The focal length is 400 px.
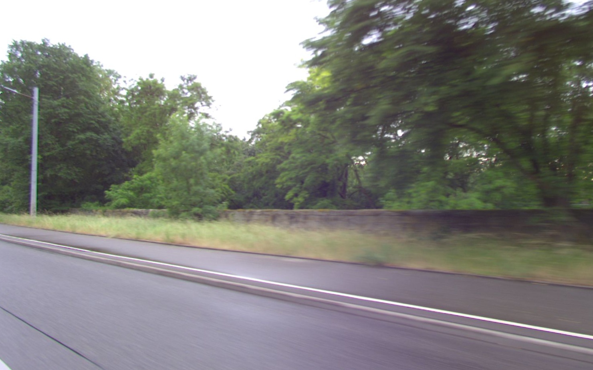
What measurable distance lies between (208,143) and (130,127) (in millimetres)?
15650

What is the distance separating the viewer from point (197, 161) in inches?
838

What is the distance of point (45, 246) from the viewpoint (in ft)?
47.3

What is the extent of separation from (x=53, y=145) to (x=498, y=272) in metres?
40.3

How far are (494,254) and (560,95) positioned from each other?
356 centimetres

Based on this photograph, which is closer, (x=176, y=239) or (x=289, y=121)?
(x=176, y=239)

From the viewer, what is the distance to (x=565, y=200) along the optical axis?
30.5 feet

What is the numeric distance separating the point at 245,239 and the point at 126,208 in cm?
2028

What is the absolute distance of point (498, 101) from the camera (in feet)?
28.5

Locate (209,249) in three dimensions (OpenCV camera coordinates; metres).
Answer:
(-2.69, 1.92, 12.30)

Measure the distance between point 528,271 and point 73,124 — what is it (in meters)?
35.0

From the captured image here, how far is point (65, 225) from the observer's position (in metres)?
21.4

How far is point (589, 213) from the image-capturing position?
1015cm

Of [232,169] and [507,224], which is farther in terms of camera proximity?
[232,169]

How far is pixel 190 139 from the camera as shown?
19.9 m

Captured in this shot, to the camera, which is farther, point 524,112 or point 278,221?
point 278,221

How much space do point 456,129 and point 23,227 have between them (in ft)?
88.6

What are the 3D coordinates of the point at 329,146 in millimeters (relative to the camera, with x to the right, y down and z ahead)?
(2133, -2434, 26129)

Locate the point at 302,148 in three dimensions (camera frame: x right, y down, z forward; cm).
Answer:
(40, -230, 2574)

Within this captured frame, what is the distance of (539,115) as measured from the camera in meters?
9.20

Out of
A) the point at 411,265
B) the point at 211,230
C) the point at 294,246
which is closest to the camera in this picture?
the point at 411,265

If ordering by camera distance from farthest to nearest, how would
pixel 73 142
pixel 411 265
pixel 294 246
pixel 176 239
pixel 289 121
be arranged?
pixel 73 142 > pixel 289 121 > pixel 176 239 > pixel 294 246 > pixel 411 265

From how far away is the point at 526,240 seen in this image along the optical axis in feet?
36.1
